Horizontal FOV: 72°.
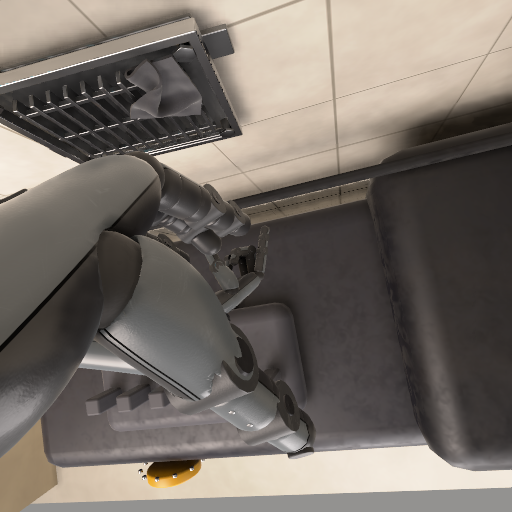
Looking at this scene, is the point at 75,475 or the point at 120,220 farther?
the point at 75,475

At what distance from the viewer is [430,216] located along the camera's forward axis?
88.3 cm

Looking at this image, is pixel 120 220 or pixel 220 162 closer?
pixel 120 220

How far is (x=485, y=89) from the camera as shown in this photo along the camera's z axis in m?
0.893

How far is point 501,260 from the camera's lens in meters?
0.839

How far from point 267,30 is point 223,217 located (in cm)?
50.8

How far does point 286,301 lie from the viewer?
114.2 centimetres

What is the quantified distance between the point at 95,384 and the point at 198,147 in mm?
958

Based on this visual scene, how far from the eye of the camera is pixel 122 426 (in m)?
1.176

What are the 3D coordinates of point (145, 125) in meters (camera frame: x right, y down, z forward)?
(-0.223, -0.263, 0.706)

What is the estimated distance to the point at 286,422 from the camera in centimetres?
12.2

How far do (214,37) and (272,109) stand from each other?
28.6 centimetres

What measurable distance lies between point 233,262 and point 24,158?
23.64 inches

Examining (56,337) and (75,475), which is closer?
(56,337)

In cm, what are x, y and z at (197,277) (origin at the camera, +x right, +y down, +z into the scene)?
(-1.6, 0.6, 9.7)

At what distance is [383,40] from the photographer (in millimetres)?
631

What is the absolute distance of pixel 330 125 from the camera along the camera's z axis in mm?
944

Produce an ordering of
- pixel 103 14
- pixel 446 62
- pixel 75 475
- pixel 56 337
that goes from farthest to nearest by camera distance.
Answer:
pixel 75 475 → pixel 446 62 → pixel 103 14 → pixel 56 337

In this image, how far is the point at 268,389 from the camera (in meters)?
0.120

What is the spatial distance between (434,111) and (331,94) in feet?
1.238

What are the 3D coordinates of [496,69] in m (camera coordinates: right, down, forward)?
(0.551, -0.427, 0.803)

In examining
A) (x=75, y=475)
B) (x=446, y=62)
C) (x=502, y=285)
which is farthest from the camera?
(x=75, y=475)

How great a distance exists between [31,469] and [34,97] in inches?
126.75
